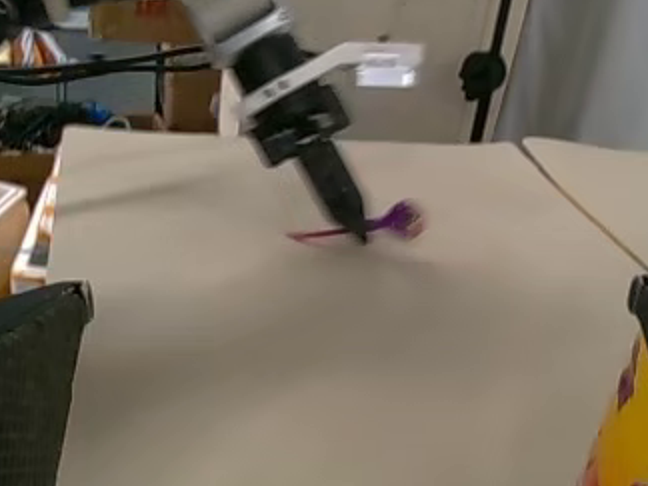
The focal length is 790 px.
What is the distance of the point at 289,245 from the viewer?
0.520 metres

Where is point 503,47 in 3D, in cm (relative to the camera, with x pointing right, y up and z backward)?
(23.3, 25.6, -103.6)

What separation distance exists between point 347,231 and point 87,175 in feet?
0.656

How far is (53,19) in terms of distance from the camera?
425 millimetres

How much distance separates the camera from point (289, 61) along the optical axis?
0.461 meters

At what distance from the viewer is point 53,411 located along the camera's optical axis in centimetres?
8.7

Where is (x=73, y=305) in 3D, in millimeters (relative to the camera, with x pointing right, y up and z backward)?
(-31, -8, -97)

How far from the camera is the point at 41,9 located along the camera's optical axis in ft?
1.372

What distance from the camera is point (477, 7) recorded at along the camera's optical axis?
3.358 feet

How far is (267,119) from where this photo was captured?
1.523ft

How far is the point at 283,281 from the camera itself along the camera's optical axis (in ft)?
1.587

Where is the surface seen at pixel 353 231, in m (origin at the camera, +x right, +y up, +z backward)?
(0.018, 0.008, -0.504)

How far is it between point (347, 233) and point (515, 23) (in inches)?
24.46

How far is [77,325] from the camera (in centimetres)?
9.7
